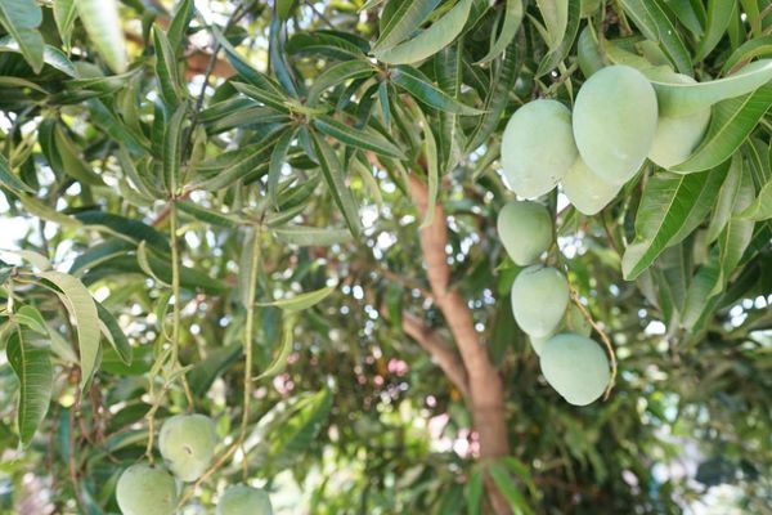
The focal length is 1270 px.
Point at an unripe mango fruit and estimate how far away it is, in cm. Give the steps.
Pixel: (615, 122)
Edges: (611, 183), (619, 66)
Size in pixels = √((619 - 611)² + (183 - 66)²) = 117 px
Real size ≈ 9.8 cm
Depth = focal length · real size / size in pixels = 1270 · 9.8 / 117 = 106.4 cm
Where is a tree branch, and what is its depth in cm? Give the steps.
Pixel: (438, 352)
Edges: (403, 312), (468, 399)
Size in pixels = √((468 - 403)² + (399 - 312)²) = 109 px
Real size ≈ 24.1 cm
Depth = focal length · real size / size in pixels = 1270 · 24.1 / 109 = 280.8 cm
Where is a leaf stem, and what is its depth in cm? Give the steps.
Pixel: (602, 337)
Edges: (571, 287), (615, 383)
Size in pixels = √((615 - 571)² + (383 - 287)²) = 106 px
Real size ≈ 10.9 cm
Depth = focal length · real size / size in pixels = 1270 · 10.9 / 106 = 130.6 cm
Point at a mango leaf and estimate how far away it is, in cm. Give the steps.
Pixel: (81, 319)
Edges: (64, 273), (89, 384)
Size in pixels = √((89 - 64)² + (384 - 273)²) = 114 px
Real size ≈ 11.2 cm
Depth = focal length · real size / size in pixels = 1270 · 11.2 / 114 = 124.8 cm
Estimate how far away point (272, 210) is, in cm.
158.9
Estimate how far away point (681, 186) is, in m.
1.24
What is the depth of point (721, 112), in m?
1.13
